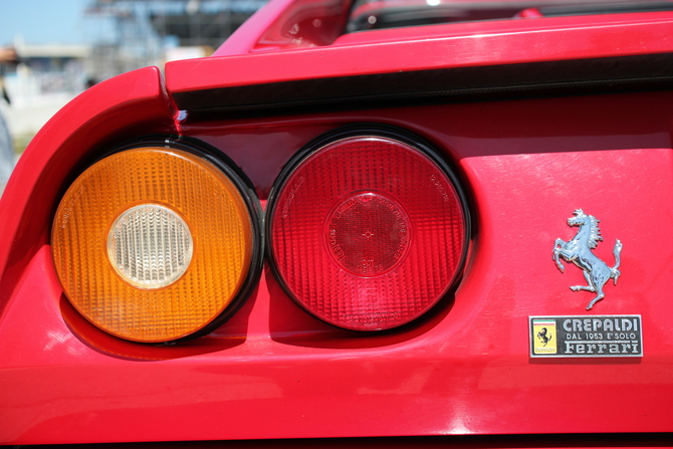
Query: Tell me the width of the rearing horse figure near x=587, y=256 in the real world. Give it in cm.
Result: Looks like 5 cm.
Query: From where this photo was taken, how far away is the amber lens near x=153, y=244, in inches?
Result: Maybe 20 in.
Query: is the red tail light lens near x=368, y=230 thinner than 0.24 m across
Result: yes
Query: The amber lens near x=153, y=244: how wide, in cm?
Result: 15 cm or so.
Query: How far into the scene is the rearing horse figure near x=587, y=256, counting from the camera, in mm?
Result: The camera is 514 mm from the rearing horse figure near x=587, y=256.
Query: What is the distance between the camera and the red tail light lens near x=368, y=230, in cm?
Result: The depth is 52 cm.
